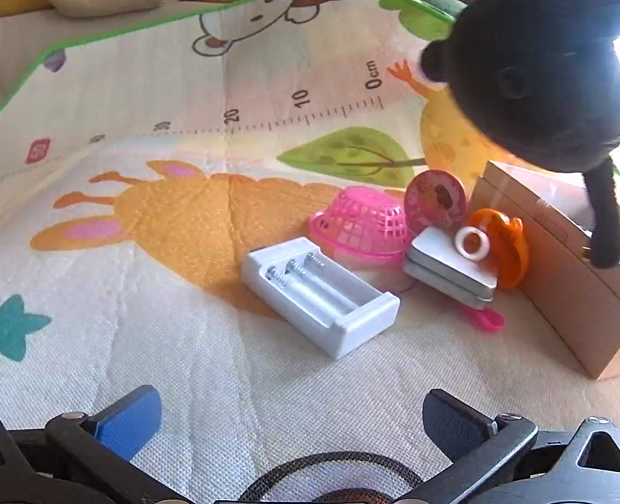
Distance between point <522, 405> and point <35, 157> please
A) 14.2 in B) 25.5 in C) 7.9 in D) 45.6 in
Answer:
B) 25.5 in
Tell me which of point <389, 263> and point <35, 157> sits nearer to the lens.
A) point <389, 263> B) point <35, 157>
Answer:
A) point <389, 263>
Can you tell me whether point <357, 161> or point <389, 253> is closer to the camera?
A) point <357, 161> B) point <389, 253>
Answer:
B) point <389, 253>
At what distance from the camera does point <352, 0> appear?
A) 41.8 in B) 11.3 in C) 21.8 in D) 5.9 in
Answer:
C) 21.8 in
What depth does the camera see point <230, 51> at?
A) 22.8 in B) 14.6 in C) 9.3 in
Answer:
A) 22.8 in
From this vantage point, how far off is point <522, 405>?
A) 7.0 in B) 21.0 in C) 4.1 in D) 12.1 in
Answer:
A) 7.0 in
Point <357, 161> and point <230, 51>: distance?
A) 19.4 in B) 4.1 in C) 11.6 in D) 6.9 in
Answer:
C) 11.6 in
